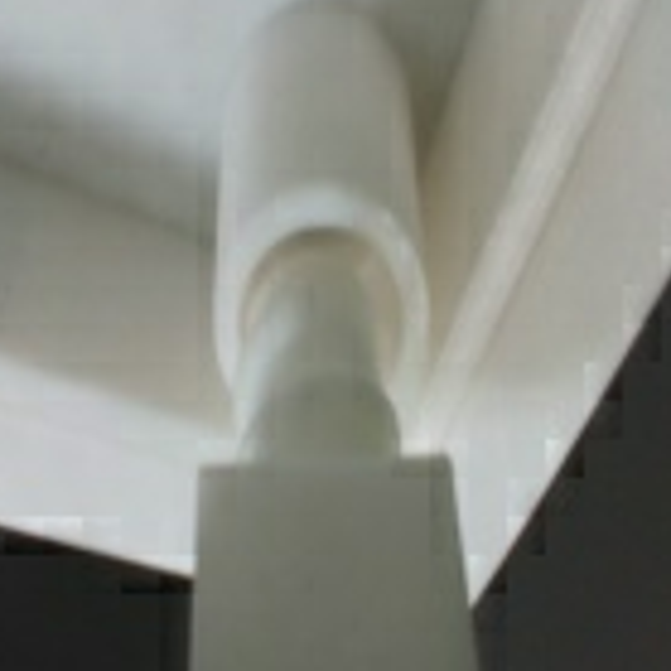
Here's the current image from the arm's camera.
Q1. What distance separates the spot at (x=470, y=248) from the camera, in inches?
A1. 4.6 inches

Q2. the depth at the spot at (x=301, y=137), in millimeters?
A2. 108 millimeters

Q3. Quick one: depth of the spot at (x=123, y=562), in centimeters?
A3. 19.0 centimeters

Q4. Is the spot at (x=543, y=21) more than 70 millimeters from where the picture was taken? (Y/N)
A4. Y

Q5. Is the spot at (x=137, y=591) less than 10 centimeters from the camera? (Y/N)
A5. N

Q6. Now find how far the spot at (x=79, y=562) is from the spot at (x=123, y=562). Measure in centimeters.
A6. 1.1 centimeters

